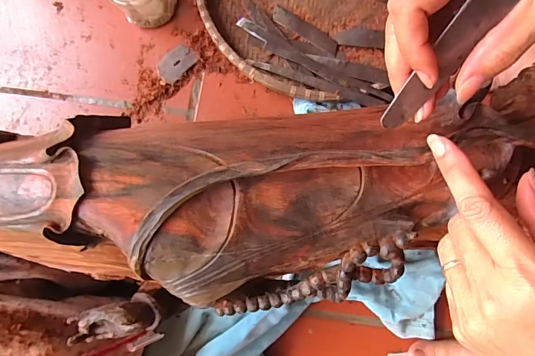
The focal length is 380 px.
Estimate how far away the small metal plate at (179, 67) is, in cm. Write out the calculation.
Endpoints: (160, 79), (191, 48)
Actual size ≈ 5.8 cm
Size in pixels = √((191 - 160)² + (79 - 48)²) = 44 px
Distance from the camera = focal length · actual size / size in pixels = 380 · 5.8 / 44 = 50.1 cm
